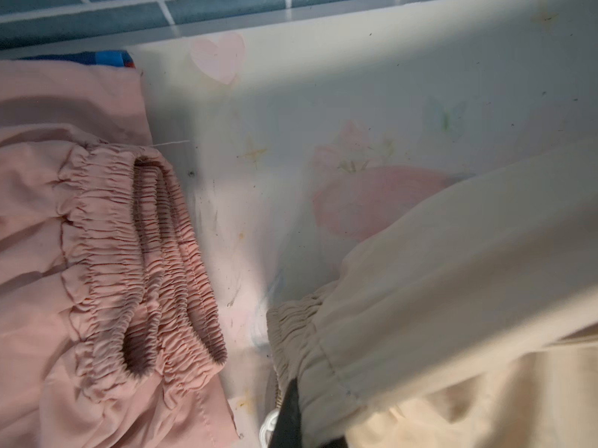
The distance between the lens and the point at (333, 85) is twenty-six centimetres.
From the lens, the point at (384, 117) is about twenty-six centimetres away.
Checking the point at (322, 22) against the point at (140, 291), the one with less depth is the point at (140, 291).
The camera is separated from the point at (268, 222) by twenty-four centimetres.
